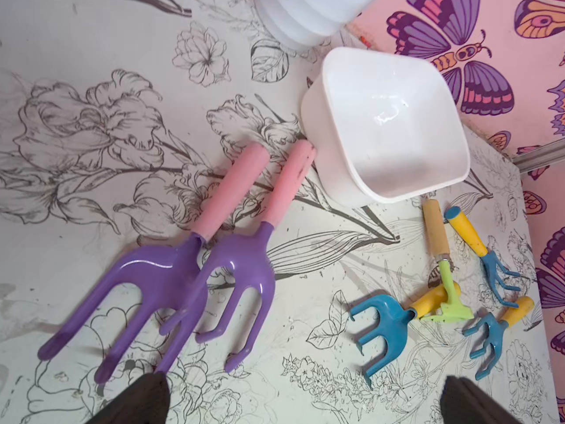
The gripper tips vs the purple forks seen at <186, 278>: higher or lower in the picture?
Lower
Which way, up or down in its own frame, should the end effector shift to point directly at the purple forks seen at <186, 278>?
Down
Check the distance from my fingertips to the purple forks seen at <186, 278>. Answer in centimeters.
Approximately 16.2 cm
